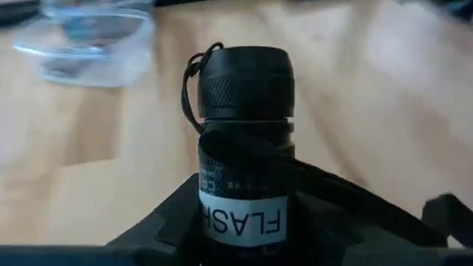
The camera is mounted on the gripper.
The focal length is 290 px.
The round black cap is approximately 2.6 cm in width.
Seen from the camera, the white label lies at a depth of 7.4 cm.
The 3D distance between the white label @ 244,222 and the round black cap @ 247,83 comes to 3.6 cm.
